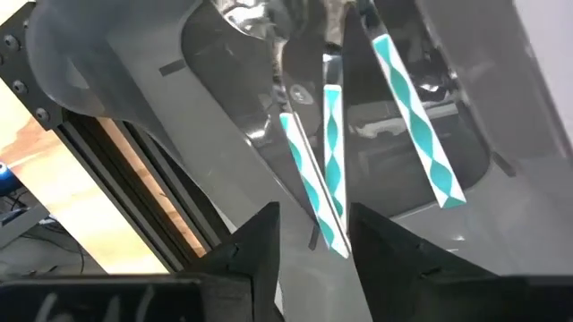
Trading the positions of the patterned handle at pixel <446, 188> and the pale teal-patterned handle at pixel <335, 101>, which of them, the patterned handle at pixel <446, 188> or the pale teal-patterned handle at pixel <335, 101>, moves to the right?

The pale teal-patterned handle

If the pale teal-patterned handle at pixel <335, 101> stays put and the patterned handle at pixel <446, 188> is nudged so they touch, which way is the patterned handle at pixel <446, 188> nudged, right or left, as the camera sees it?

Left

